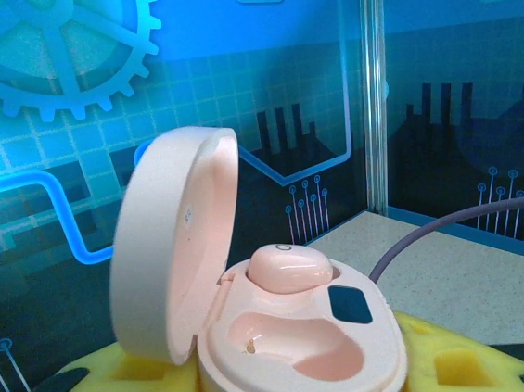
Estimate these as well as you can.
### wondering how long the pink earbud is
2.1 centimetres.

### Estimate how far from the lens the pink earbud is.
8.5 centimetres.

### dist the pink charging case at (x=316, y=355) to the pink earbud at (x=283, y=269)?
2.1 centimetres.

